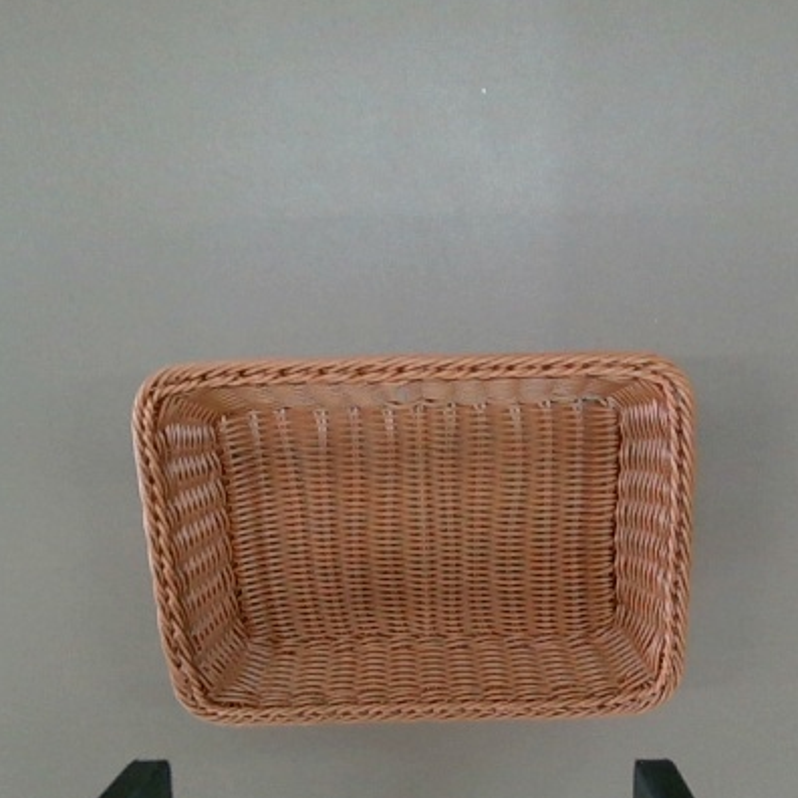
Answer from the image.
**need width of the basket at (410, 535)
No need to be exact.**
My estimate is 0.24 m.

